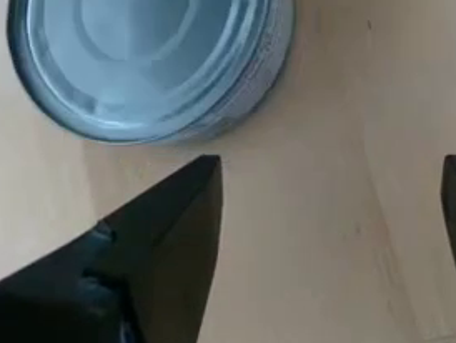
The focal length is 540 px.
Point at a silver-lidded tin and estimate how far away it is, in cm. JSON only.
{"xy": [152, 4], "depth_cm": 17.3}
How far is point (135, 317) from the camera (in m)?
0.064
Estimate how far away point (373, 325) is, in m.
0.159
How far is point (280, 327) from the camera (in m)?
0.166
